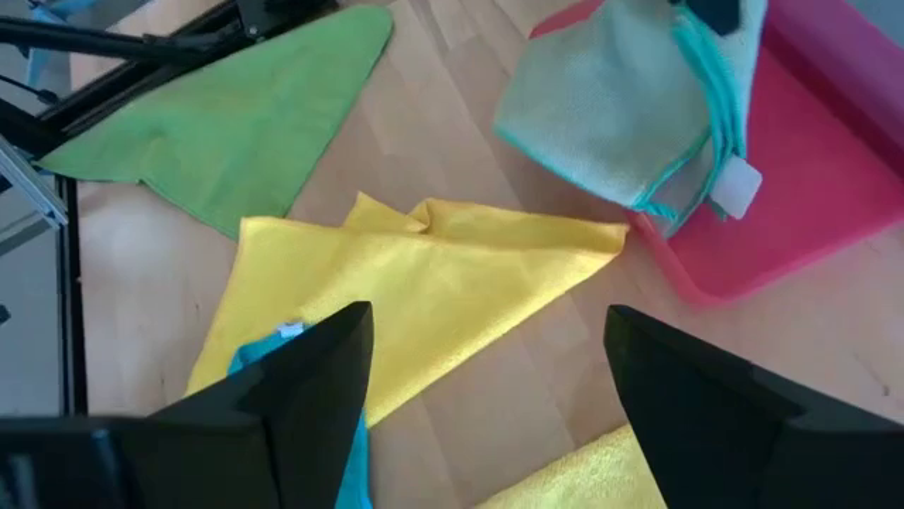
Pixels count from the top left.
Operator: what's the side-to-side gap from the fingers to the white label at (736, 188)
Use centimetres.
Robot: right: 16.7 cm
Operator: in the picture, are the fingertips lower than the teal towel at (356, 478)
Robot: no
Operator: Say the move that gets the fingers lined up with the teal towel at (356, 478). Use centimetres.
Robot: left: 8.1 cm, down: 22.7 cm
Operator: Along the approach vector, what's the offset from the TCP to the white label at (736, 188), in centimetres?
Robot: 18.5 cm
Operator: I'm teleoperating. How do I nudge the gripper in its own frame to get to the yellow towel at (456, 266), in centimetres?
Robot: left: 0.5 cm, down: 9.3 cm, forward: 26.1 cm
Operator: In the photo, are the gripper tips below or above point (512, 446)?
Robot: above
